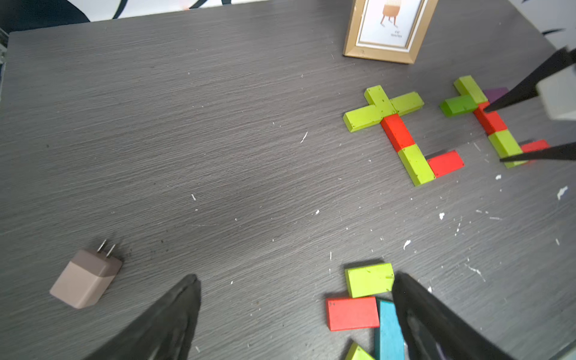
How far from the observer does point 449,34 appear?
0.454m

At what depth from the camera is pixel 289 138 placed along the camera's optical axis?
0.329m

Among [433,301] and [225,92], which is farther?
[225,92]

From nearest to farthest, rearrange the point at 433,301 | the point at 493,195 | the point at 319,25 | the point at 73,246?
the point at 433,301
the point at 73,246
the point at 493,195
the point at 319,25

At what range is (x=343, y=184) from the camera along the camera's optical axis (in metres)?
0.309

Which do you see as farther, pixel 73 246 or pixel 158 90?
pixel 158 90

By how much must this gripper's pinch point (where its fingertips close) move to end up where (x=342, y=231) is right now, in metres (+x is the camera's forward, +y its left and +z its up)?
(0.190, -0.071, -0.026)

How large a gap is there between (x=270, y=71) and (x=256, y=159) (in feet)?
0.557

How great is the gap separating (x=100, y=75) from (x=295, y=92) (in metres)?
0.337

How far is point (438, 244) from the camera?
29.0cm

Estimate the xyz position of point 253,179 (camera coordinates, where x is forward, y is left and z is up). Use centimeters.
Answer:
(30.0, 5.9, -0.9)

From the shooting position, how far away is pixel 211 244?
0.265 meters

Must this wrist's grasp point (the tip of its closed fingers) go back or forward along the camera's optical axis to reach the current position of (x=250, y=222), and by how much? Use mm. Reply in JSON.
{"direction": "forward", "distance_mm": 184}

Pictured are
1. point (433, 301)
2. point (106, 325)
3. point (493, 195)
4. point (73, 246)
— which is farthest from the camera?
point (493, 195)

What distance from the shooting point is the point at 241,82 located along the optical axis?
360mm

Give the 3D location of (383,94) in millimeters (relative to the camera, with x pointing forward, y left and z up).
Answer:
(357, -160, 130)

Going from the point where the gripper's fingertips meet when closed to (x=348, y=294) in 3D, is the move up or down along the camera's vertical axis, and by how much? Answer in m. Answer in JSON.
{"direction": "down", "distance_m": 0.095}

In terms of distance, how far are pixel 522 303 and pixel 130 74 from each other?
0.682 meters

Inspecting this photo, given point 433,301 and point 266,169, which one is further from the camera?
point 266,169

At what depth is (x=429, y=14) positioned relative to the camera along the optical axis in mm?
345

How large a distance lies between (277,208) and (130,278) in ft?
0.641

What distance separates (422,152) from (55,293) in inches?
20.10

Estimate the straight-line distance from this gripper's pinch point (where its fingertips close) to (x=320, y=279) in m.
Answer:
0.188

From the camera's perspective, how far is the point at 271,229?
27.8 centimetres

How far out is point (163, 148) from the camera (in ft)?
1.004

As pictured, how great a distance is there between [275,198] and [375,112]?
0.710 ft

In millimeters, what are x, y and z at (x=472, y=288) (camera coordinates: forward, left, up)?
(274, -244, -147)
